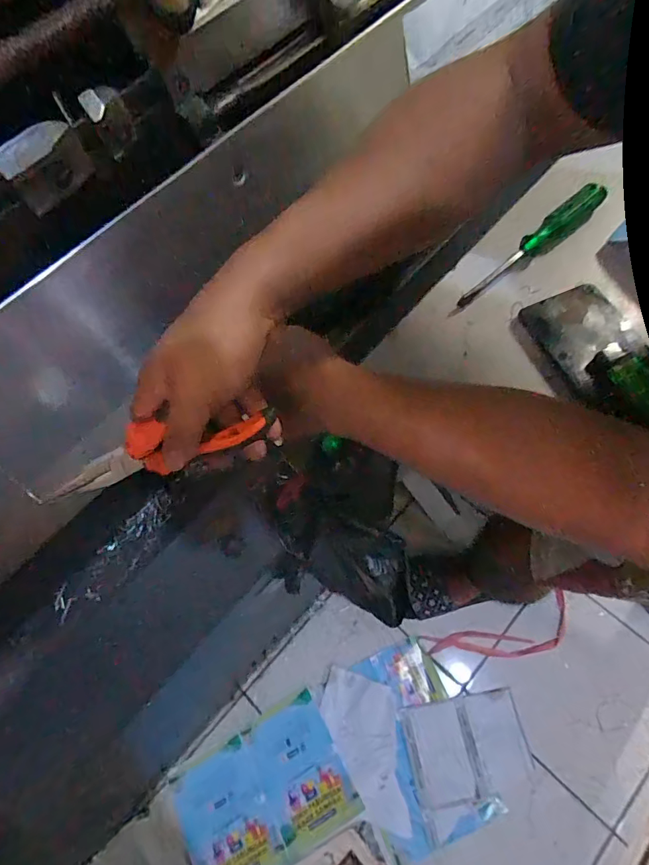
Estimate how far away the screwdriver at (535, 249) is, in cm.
40.1
